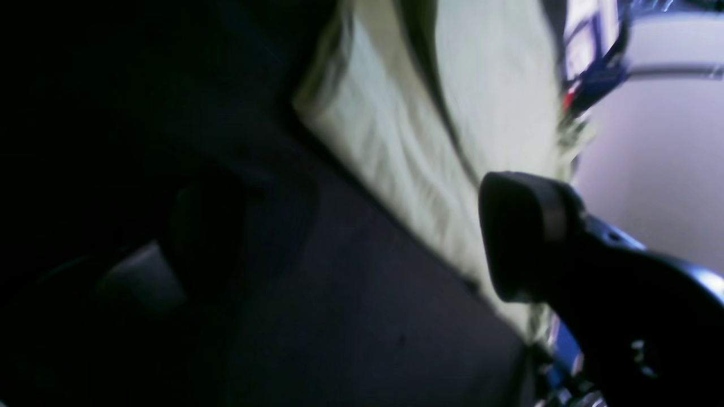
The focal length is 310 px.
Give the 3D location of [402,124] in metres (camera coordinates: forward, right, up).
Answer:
(0.180, 0.020, 0.048)

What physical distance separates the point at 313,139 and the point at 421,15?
120mm

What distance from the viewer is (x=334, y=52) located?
0.448 ft

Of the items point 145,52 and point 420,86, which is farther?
point 420,86

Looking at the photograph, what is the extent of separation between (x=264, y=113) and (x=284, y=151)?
0.053 ft

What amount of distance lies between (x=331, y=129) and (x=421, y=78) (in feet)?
0.286

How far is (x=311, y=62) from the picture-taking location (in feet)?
0.423

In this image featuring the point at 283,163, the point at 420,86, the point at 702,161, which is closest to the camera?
the point at 283,163

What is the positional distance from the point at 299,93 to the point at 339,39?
0.035m

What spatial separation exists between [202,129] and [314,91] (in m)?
0.049

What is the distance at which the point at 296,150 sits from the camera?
0.424 feet

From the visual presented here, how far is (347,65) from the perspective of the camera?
14.3cm

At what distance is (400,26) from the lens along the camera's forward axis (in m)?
0.175

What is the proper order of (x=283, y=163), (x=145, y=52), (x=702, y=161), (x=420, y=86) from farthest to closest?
1. (x=702, y=161)
2. (x=420, y=86)
3. (x=283, y=163)
4. (x=145, y=52)

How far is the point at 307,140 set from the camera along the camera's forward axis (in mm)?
132

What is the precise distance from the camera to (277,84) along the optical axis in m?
0.120

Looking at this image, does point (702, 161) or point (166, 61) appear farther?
point (702, 161)

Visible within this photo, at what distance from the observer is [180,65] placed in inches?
3.78

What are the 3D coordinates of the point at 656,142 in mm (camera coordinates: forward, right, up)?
(558, 532, 118)

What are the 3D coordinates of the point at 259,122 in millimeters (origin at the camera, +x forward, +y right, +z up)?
(116, -41, 32)

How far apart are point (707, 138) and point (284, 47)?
72.9 centimetres

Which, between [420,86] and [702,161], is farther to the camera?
[702,161]

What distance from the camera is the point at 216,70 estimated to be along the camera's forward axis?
0.340 ft
